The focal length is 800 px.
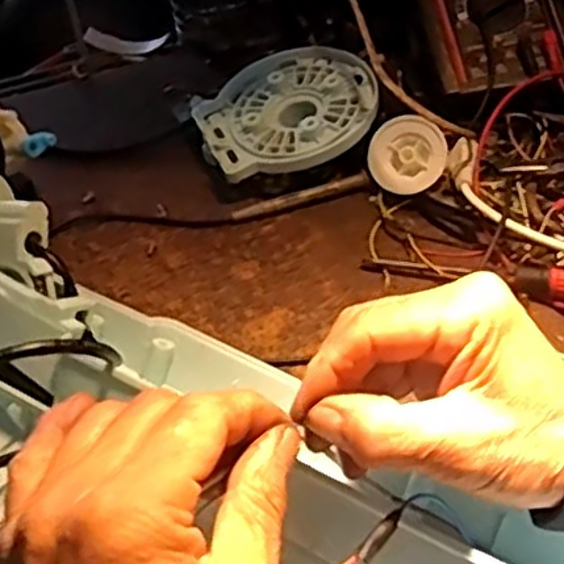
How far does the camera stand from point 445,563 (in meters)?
0.307

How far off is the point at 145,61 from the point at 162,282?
251mm

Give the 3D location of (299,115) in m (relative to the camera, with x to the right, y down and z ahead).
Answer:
(0.012, -0.117, 0.558)

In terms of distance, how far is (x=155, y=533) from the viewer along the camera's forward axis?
0.251 metres

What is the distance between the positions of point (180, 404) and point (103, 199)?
29.4 cm

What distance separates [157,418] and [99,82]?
440 mm

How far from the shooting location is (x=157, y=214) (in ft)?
1.763

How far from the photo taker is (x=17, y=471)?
318 mm

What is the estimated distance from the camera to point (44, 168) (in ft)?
1.856

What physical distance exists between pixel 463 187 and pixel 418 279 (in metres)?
0.066

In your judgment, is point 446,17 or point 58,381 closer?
point 58,381

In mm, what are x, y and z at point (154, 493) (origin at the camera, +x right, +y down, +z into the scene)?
(-35, 61, 256)

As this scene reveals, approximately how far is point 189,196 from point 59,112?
14.9cm

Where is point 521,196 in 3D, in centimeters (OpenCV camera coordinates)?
(15.7, -5.6, 50.9)

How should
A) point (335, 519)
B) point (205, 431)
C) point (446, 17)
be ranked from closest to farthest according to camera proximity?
point (205, 431) → point (335, 519) → point (446, 17)

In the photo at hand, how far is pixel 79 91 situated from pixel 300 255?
255 millimetres

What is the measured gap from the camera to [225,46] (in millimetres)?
655

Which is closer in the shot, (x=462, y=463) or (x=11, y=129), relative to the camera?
(x=462, y=463)

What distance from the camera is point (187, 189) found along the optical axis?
0.554 m

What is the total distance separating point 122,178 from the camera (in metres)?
0.563

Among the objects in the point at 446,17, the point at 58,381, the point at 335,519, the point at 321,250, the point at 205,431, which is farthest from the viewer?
the point at 446,17

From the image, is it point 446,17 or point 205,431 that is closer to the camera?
point 205,431

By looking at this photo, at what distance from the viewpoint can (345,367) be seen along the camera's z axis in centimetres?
30.8
